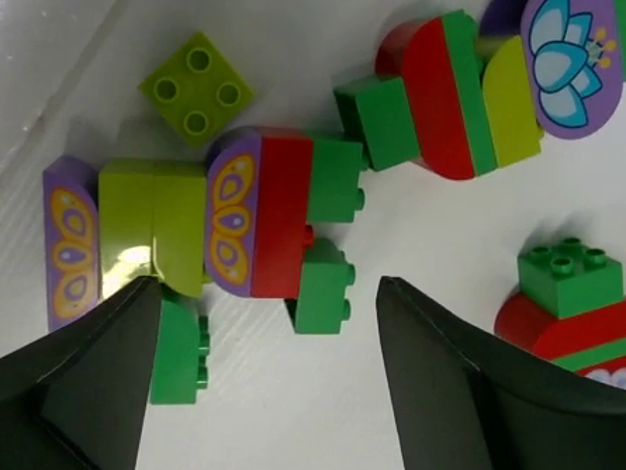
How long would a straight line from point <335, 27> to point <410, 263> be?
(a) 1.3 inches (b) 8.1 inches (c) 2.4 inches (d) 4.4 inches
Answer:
(d)
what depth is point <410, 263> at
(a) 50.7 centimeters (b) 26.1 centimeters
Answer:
(b)
